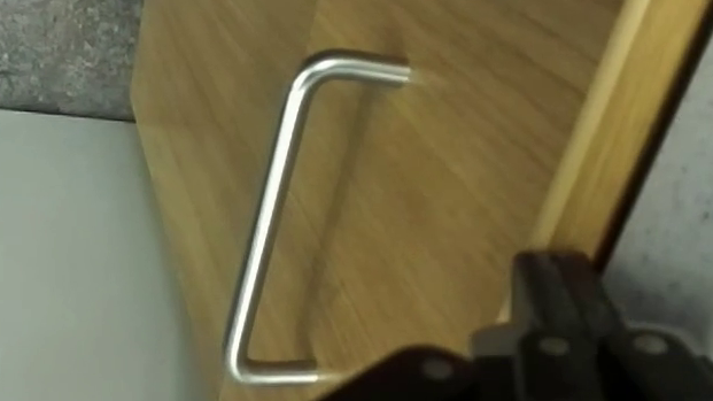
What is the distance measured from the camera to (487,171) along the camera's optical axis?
0.185m

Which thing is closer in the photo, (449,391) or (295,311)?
(449,391)

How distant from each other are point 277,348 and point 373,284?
7.8 centimetres

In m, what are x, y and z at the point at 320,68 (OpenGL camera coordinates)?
(-0.009, 0.034, -0.215)

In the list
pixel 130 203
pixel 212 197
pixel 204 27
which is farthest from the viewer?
pixel 130 203

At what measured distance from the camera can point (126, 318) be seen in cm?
67.8

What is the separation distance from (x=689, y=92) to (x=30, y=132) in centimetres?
90.1

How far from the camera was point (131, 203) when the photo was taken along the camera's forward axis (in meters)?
0.849

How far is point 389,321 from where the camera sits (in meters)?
0.222

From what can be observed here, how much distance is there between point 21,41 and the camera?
966 millimetres

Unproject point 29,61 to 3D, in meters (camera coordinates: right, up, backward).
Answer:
(-0.372, 0.159, -0.978)

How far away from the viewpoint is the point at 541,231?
0.167 m

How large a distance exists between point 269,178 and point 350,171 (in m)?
0.033

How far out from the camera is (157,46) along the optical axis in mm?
771

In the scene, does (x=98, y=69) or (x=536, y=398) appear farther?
(x=98, y=69)

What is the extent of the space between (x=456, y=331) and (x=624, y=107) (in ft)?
0.216

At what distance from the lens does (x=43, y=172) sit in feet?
2.850

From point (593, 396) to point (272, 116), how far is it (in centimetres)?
35.8

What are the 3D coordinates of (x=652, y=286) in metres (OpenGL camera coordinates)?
(0.056, -0.016, -0.155)

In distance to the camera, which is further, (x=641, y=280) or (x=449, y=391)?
(x=641, y=280)

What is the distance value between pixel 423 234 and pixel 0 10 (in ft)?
2.840

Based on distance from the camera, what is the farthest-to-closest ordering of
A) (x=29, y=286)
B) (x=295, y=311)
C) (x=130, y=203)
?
(x=130, y=203)
(x=29, y=286)
(x=295, y=311)

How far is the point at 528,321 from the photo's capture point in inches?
5.59
